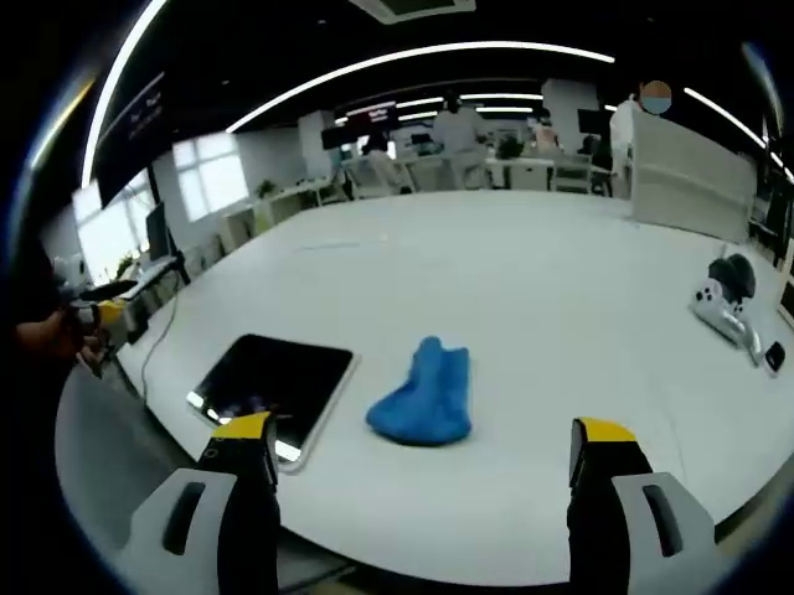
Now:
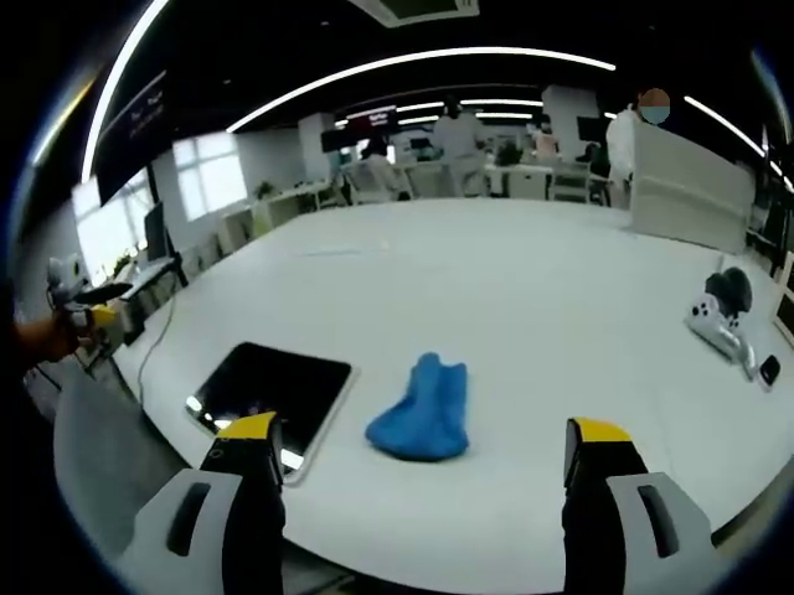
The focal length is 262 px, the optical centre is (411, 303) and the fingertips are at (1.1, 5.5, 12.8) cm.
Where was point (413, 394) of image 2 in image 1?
[415, 379]
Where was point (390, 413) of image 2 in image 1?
[391, 397]
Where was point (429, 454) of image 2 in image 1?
[431, 438]
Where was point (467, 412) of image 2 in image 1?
[469, 396]
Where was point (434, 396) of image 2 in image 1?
[436, 380]
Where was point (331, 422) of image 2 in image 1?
[331, 409]
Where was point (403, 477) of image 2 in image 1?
[403, 464]
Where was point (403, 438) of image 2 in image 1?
[405, 421]
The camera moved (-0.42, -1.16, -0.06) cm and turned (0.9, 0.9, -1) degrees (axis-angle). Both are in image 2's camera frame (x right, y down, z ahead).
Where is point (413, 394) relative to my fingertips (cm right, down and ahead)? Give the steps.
Same point in image 1: (415, 379)
Lens distortion: too large to triangulate
Depth by eye ≈ 23.6 cm
Right of the camera ≈ 0.2 cm
Down from the camera ≈ 8.5 cm
Offset = (right, down, depth) - fingertips = (0.2, 8.5, 23.6) - (1.1, 5.5, 12.8) = (-0.9, 3.0, 10.8) cm
Would closing now pinch that exact spot? no
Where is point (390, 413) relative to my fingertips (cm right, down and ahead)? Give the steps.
Same point in image 1: (391, 397)
Lens distortion: too large to triangulate
Depth by eye ≈ 22.5 cm
Right of the camera ≈ -1.9 cm
Down from the camera ≈ 10.0 cm
Offset = (right, down, depth) - fingertips = (-1.9, 10.0, 22.5) - (1.1, 5.5, 12.8) = (-3.0, 4.5, 9.7) cm
Would closing now pinch that exact spot? no
